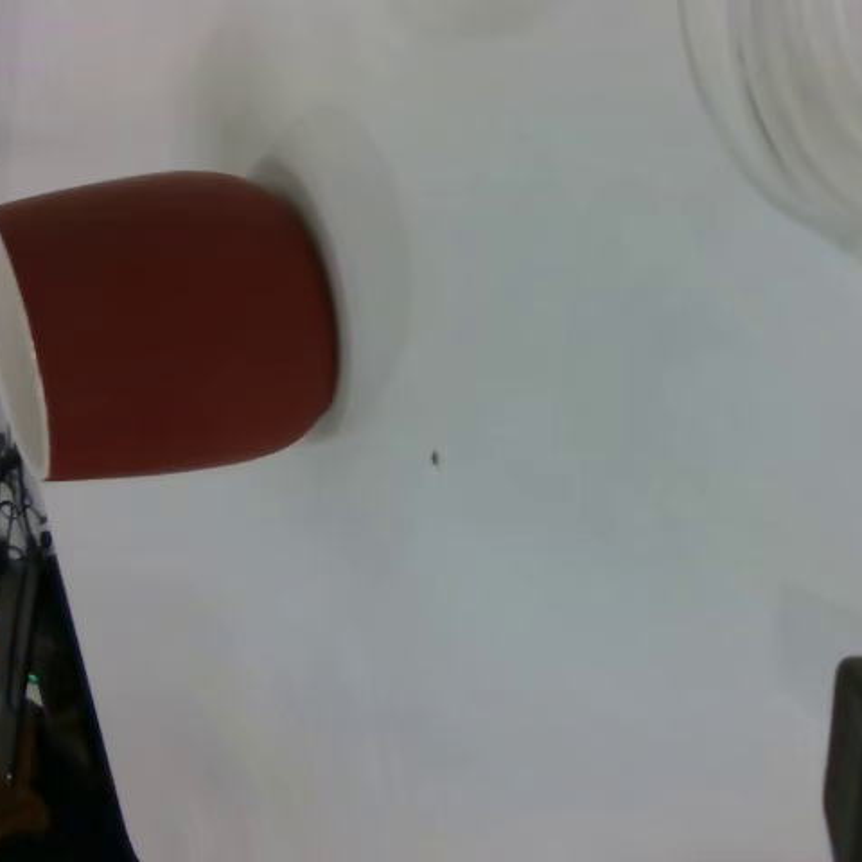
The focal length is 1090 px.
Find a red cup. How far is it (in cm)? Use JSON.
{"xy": [160, 309], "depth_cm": 30.8}
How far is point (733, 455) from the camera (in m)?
0.209
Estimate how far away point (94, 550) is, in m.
0.738
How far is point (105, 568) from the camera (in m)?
0.723
